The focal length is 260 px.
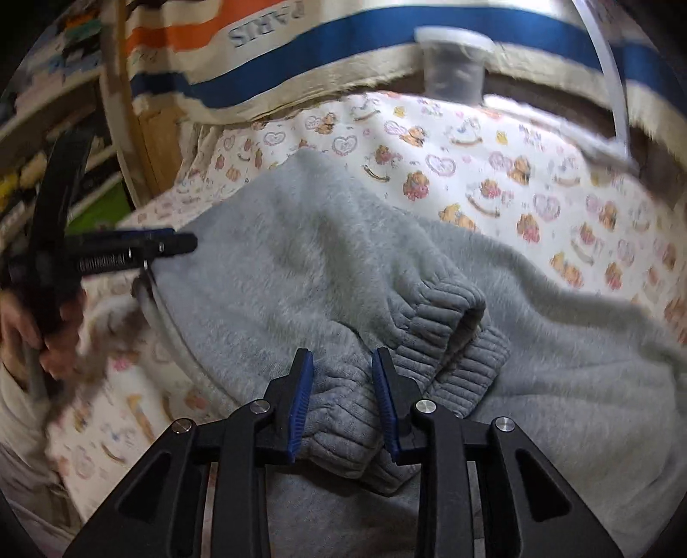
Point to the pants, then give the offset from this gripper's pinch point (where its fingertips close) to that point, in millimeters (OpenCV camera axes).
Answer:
[301, 241], offset (-33, -72, 66)

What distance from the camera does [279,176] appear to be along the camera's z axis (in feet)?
0.813

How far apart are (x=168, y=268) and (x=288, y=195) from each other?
12.8cm

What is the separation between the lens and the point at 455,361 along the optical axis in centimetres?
13.0

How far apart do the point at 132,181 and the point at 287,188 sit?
1.327 m

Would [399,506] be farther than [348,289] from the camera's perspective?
No

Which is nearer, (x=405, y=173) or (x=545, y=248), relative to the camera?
(x=545, y=248)

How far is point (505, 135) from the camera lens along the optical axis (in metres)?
0.248

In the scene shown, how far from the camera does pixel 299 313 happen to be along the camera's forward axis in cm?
16.0

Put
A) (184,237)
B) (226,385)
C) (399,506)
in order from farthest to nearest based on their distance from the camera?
(184,237) > (226,385) > (399,506)

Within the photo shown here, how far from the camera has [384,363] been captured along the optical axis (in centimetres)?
10.4

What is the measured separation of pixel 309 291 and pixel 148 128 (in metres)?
1.417

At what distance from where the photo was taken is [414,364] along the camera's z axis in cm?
11.9

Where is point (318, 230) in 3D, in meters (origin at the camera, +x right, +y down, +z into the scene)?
(-0.018, -0.043, 0.190)

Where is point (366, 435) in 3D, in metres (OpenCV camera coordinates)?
(0.010, 0.065, 0.102)

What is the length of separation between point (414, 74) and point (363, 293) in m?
0.356

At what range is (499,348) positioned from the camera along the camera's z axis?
0.416ft

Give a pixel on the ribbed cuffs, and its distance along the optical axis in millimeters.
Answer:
(447,309), 120 millimeters

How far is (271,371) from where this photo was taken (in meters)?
0.135
